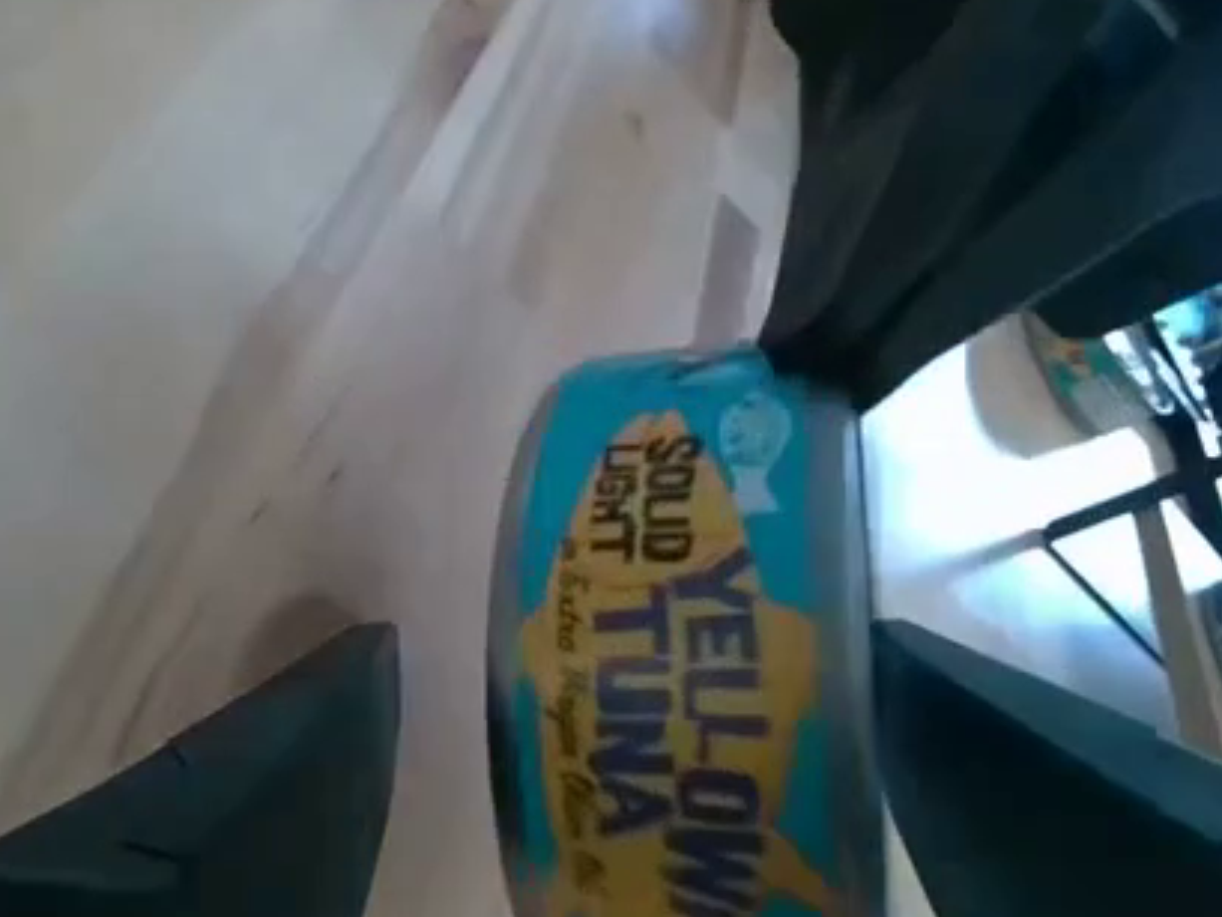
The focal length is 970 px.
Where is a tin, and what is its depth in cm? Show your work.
Position in the image: (700, 736)
Endpoints: (489, 707), (868, 685)
Size in the image = sqrt((868 - 489)^2 + (707 - 685)^2) = 380 px
Actual size ≈ 3.6 cm
Distance from the camera = focal length * actual size / size in the image = 970 * 3.6 / 380 = 9.2 cm
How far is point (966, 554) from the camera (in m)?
0.335
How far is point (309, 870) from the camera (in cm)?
7.7
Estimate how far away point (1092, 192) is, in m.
0.101
